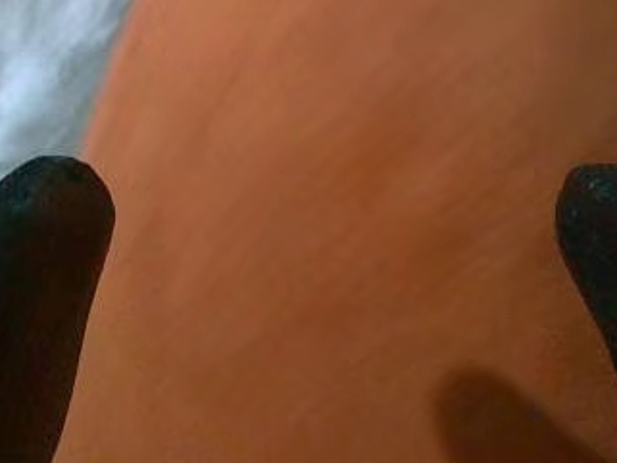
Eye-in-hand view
Compare the depth of the point at (14, 137) and the point at (370, 66). Which is farther? Reply in plain English.

The point at (14, 137) is further away.

Compute the norm of the vector from the point at (337, 331) to the point at (370, 66). In cm, please. Reply in plain English.

6.6 centimeters or so.

Along the viewing direction, how far away is the point at (337, 331) (cm)? Reply in plain English.

Close to 17.2 centimeters.

What's the camera depth reading for the point at (312, 60) (cm)? Reply in plain English.

Maybe 20.5 centimeters.

Depth-wise, the point at (222, 216) or the point at (464, 415): which comes first? Reply in plain English.

Pretty sure it's the point at (464, 415).

what is distance of the point at (383, 369) to the camera
In cm, please. Reply in plain English.

The camera is 16.3 centimeters from the point at (383, 369).

I want to know how far the point at (222, 216) is from the point at (312, 60). In cm, please. Reply in plain English.

It comes to 4.8 centimeters.

